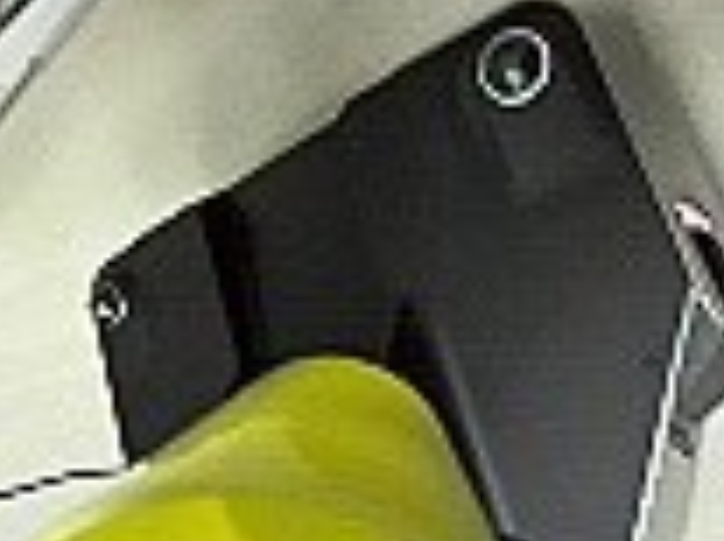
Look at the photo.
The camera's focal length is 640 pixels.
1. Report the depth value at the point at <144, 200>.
1137 mm.
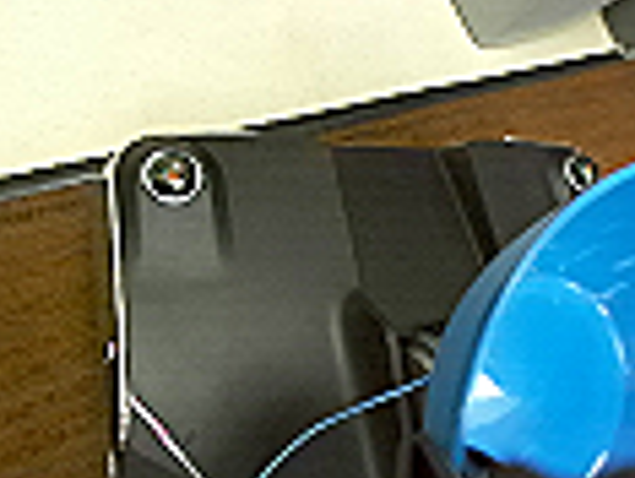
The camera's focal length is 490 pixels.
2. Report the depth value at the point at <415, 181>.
641 mm.
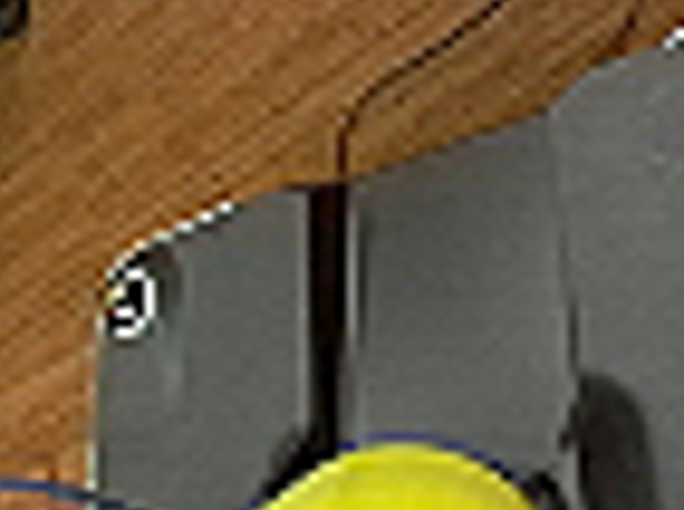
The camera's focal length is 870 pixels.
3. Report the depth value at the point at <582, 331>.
473 mm.
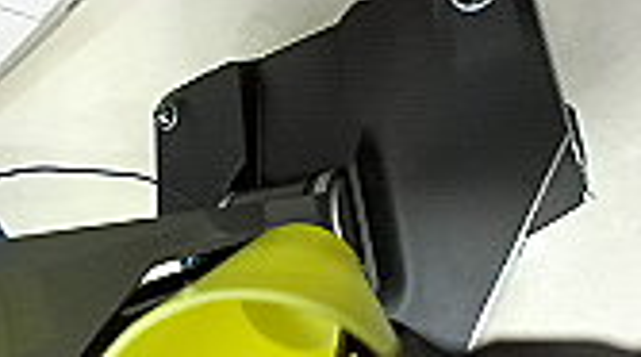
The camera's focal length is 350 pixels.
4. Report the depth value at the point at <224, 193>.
576 mm.
